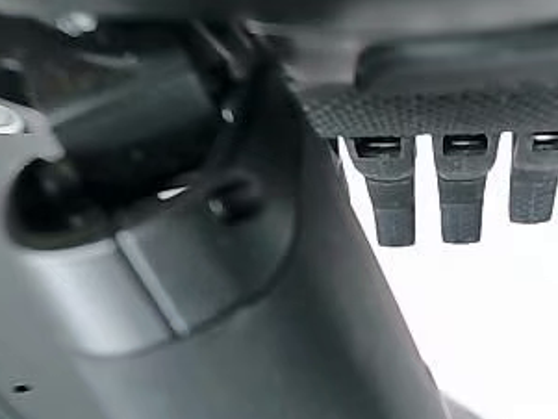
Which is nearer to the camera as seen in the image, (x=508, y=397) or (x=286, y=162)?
(x=286, y=162)

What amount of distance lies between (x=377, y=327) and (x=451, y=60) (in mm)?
31

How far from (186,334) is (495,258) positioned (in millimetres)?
592

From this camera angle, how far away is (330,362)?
62mm

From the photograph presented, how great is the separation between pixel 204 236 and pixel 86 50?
0.069 ft

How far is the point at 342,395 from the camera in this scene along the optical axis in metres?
0.063

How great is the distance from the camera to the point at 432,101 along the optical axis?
0.273 ft

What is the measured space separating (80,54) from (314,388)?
0.134 feet

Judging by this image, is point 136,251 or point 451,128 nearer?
point 136,251

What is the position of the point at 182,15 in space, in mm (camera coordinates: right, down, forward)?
(-8, -17, 57)

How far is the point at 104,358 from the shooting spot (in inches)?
2.38

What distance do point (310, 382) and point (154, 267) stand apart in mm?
21

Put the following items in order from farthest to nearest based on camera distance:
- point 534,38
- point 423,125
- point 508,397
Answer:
point 508,397, point 423,125, point 534,38

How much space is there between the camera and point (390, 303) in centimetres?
7.0

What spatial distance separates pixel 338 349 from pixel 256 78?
30 millimetres

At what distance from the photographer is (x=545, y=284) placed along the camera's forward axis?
0.562 metres

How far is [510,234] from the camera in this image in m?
0.582

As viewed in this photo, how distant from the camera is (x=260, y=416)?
0.199 feet

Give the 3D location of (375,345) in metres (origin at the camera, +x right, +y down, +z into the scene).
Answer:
(0.011, 0.016, 0.065)

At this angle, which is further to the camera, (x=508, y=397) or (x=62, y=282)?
(x=508, y=397)

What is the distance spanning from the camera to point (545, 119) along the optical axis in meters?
0.081

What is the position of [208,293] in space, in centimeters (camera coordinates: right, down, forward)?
(-0.7, 0.8, 5.7)

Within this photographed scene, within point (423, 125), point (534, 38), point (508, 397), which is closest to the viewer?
point (534, 38)
